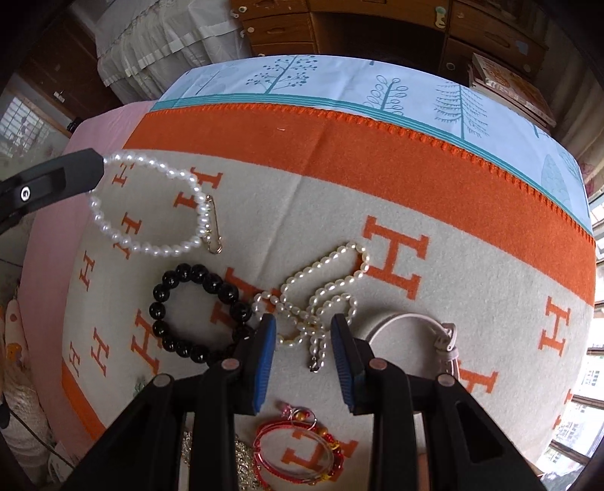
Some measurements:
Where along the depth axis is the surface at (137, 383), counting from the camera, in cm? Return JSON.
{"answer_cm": 16.2}

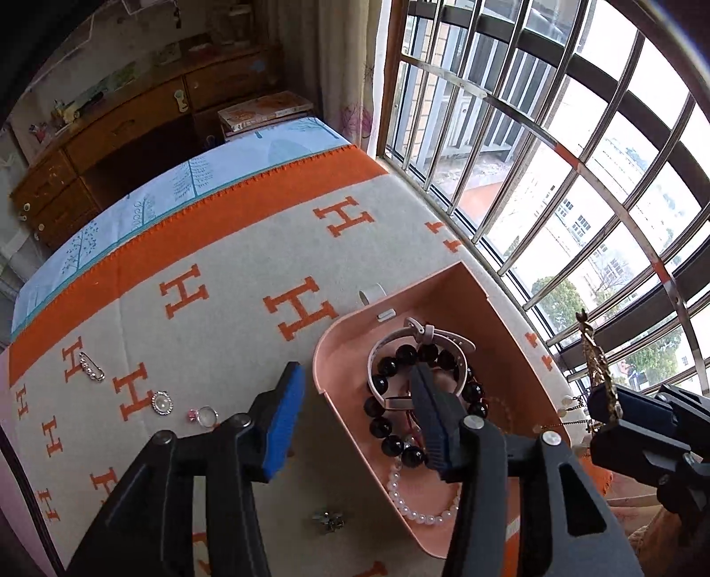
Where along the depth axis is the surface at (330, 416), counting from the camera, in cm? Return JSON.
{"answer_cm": 18.3}

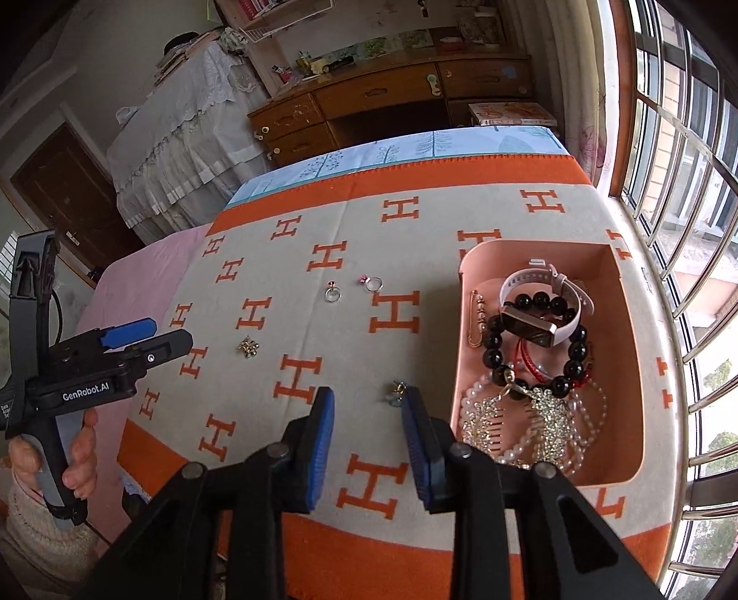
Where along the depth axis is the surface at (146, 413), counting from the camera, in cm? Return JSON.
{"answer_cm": 30.1}

